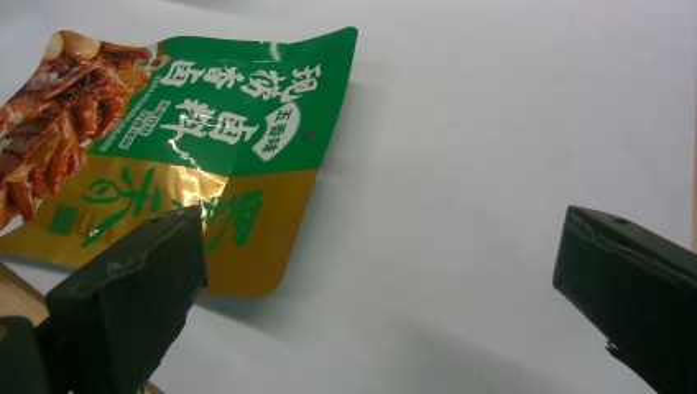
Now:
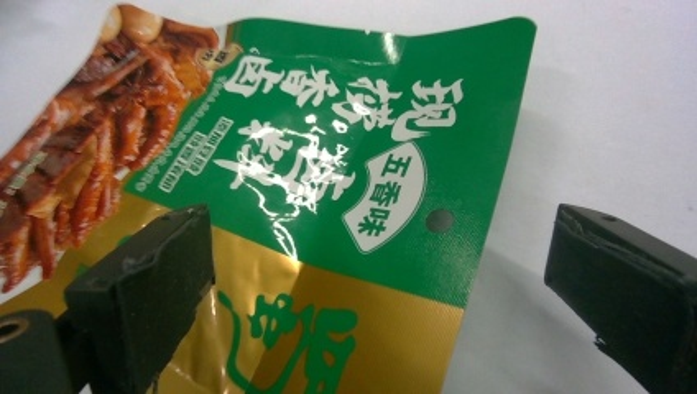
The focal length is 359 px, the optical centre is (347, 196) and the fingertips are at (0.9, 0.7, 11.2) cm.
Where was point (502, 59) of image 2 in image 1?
[341, 51]
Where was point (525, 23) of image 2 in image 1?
[352, 29]
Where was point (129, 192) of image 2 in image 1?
[94, 153]
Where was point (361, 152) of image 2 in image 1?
[262, 112]
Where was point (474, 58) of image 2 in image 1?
[326, 52]
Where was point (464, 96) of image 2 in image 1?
[321, 72]
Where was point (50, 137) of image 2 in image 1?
[8, 131]
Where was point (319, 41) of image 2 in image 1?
[228, 50]
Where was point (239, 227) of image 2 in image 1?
[183, 161]
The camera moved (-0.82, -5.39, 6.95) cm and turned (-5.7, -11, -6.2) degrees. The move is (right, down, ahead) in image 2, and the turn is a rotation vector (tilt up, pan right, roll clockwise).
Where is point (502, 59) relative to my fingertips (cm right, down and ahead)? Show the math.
In image 1: (341, 51)
Lens distortion: small
With the camera's turn undone = (341, 51) rotated by (5.7, 11, 6.2) degrees = (431, 8)
Shift in x = 431 - 502 = -71 px
Pixels from centre = 431 - 347 = 84 px
Depth = (focal length · move right - pixels from centre · move ahead) / shift = (359 · (-0.82) - 84 · 6.95) / (-71) = (-294.38 - 583.8) / (-71) = -878.18 / (-71) = 12.4 cm
Right of the camera = (x - centre x) · depth / focal length = (502 - 347) · 12.4 / 359 = 5.4 cm
Down from the camera = (y - centre y) · depth / focal length = (59 - 196) · 12.4 / 359 = -4.7 cm
Offset = (right, down, depth) - fingertips = (5.4, -4.7, 12.4) - (0.9, 0.7, 11.2) = (4.5, -5.4, 1.2) cm
Would closing now pinch that exact spot? no
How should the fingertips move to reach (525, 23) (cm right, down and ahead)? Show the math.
In image 1: (352, 29)
Lens distortion: small
With the camera's turn undone = (352, 29) rotated by (5.7, 11, 6.2) degrees = (446, -17)
Shift in x = 446 - 525 = -79 px
Pixels from centre = 446 - 347 = 99 px
Depth = (focal length · move right - pixels from centre · move ahead) / shift = (359 · (-0.82) - 99 · 6.95) / (-79) = (-294.38 - 688.05) / (-79) = -982.43 / (-79) = 12.4 cm
Right of the camera = (x - centre x) · depth / focal length = (525 - 347) · 12.4 / 359 = 6.1 cm
Down from the camera = (y - centre y) · depth / focal length = (23 - 196) · 12.4 / 359 = -6.0 cm
Offset = (right, down, depth) - fingertips = (6.1, -6.0, 12.4) - (0.9, 0.7, 11.2) = (5.2, -6.7, 1.2) cm
Would closing now pinch that exact spot? no
